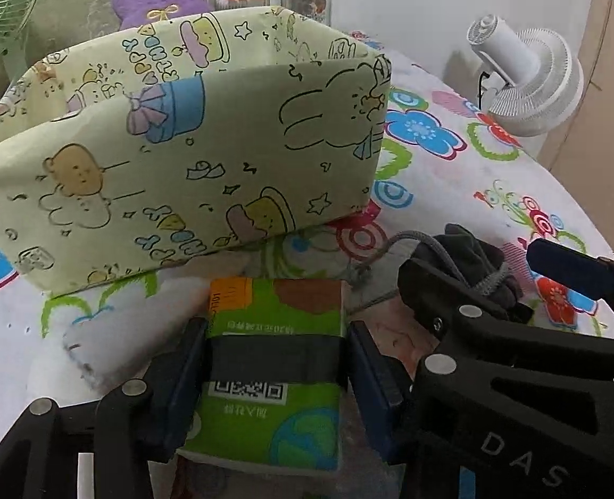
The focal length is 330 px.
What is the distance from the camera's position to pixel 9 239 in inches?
3.85

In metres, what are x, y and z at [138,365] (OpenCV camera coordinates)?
(-0.059, 0.042, 0.100)

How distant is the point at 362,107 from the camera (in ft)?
0.427

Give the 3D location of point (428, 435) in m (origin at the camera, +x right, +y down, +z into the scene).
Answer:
(0.027, 0.040, 0.059)

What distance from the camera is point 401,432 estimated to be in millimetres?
64

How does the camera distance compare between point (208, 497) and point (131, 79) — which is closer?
point (208, 497)

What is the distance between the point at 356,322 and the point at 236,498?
3.37 inches

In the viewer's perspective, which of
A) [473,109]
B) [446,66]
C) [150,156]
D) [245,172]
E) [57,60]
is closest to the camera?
[150,156]

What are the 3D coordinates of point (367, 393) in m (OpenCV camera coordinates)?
(0.017, 0.039, 0.082)

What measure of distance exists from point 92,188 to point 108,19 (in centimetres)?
51.0

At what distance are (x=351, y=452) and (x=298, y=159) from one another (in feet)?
0.409

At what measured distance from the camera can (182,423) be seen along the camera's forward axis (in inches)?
2.87

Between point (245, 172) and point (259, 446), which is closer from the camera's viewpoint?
point (259, 446)

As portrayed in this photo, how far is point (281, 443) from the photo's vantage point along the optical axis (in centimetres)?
8.0

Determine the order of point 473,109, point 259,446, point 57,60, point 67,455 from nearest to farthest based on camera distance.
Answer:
point 67,455, point 259,446, point 57,60, point 473,109

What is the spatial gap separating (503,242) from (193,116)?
0.198m

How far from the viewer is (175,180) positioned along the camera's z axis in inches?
4.67

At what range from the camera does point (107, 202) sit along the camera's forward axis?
112 mm

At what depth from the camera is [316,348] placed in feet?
0.331

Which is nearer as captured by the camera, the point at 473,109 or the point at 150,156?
the point at 150,156

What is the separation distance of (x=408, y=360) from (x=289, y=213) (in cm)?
9.0

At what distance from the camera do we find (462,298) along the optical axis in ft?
0.313

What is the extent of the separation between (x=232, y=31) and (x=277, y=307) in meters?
0.210
